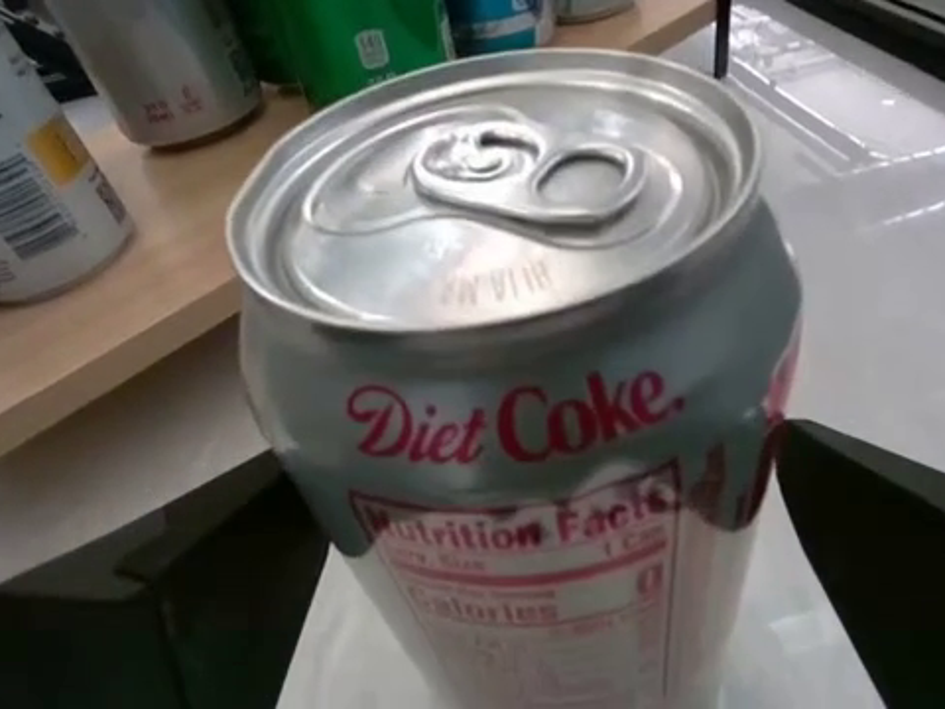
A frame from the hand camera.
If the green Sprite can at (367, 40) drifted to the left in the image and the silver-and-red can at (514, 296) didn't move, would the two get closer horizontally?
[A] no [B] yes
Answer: [A]
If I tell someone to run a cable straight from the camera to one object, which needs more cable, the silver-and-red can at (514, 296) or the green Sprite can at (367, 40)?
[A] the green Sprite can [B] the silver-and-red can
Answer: [A]
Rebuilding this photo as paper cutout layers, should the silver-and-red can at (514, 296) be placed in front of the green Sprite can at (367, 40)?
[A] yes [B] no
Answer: [A]
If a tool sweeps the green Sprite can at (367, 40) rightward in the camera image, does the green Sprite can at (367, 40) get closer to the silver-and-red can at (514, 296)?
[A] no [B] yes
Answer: [B]
